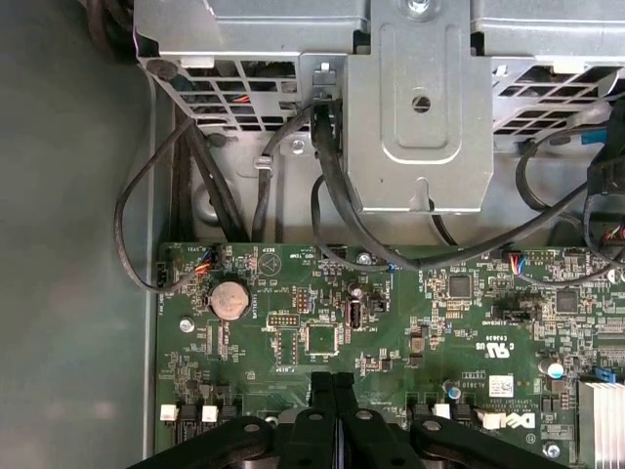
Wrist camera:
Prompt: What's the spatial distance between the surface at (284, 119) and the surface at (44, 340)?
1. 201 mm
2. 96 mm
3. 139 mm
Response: 3.

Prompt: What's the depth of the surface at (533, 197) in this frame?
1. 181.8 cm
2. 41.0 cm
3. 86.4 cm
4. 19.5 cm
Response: 4.

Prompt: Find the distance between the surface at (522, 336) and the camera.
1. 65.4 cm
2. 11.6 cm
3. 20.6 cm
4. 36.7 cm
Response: 3.

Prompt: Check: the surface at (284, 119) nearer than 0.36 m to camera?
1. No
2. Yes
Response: 2.

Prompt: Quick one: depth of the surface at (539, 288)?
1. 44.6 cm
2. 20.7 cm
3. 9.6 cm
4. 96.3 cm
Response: 2.

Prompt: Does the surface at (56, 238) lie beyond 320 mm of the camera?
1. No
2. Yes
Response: 1.

